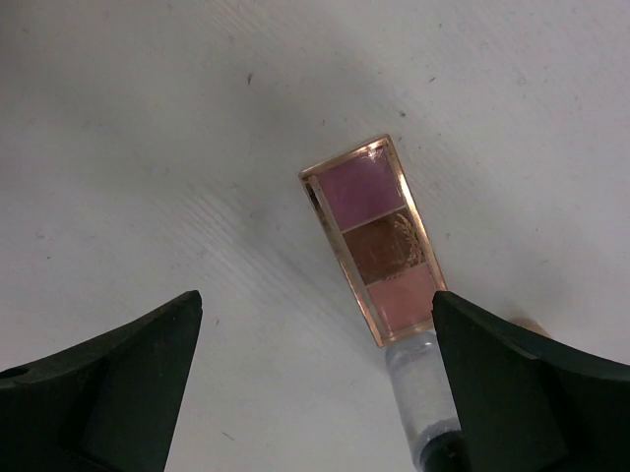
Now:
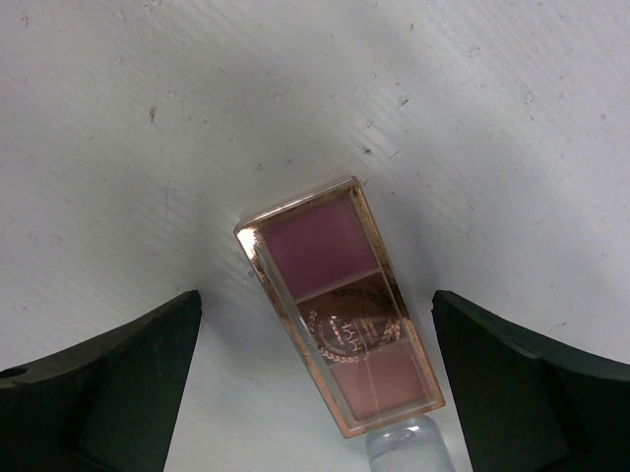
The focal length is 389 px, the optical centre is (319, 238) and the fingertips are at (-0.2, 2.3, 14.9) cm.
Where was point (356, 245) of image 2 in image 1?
[389, 188]
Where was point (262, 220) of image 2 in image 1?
[319, 167]
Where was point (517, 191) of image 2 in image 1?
[511, 151]
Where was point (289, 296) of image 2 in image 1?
[337, 227]
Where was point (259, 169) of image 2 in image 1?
[322, 124]
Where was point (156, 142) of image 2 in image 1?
[249, 99]
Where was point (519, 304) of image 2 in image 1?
[510, 242]
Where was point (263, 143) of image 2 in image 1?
[326, 105]
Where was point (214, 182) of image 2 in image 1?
[287, 134]
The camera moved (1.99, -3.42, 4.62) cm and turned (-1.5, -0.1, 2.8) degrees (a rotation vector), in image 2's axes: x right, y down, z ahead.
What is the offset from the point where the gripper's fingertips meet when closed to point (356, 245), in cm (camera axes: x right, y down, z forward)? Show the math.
Match in image 1: (389, 188)
Lens distortion: small
With the camera's turn undone = (389, 188) rotated by (1.5, 0.1, -2.8) degrees = (387, 174)
Disparity in y = 174 - 245 = -71 px
Pixels from centre = 174 - 238 = -64 px
Depth = (focal length · move down - pixels from centre · move ahead) / disparity = (389 · (-3.42) - (-64) · 4.62) / (-71) = (-1330.38 - (-295.68)) / (-71) = -1034.7 / (-71) = 14.6 cm
Right of the camera = (x - centre x) · depth / focal length = (356 - 319) · 14.6 / 389 = 1.4 cm
Down from the camera = (y - centre y) · depth / focal length = (245 - 238) · 14.6 / 389 = 0.3 cm
Offset = (right, down, depth) - fingertips = (1.4, 0.3, 14.6) - (-0.2, 2.3, 14.9) = (1.6, -2.0, -0.3) cm
Would closing now pinch that exact spot? maybe
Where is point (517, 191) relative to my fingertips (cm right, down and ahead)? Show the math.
Match in image 1: (511, 151)
Lens distortion: small
With the camera's turn undone = (511, 151) rotated by (1.5, 0.1, -2.8) degrees = (508, 131)
Disparity in y = 131 - 191 = -60 px
Pixels from centre = 131 - 238 = -107 px
Depth = (focal length · move down - pixels from centre · move ahead) / disparity = (389 · (-3.42) - (-107) · 4.62) / (-60) = (-1330.38 - (-494.34)) / (-60) = -836.04 / (-60) = 13.9 cm
Right of the camera = (x - centre x) · depth / focal length = (517 - 319) · 13.9 / 389 = 7.1 cm
Down from the camera = (y - centre y) · depth / focal length = (191 - 238) · 13.9 / 389 = -1.7 cm
Offset = (right, down, depth) - fingertips = (7.1, -1.7, 13.9) - (-0.2, 2.3, 14.9) = (7.3, -4.0, -1.0) cm
Would closing now pinch that exact spot? no
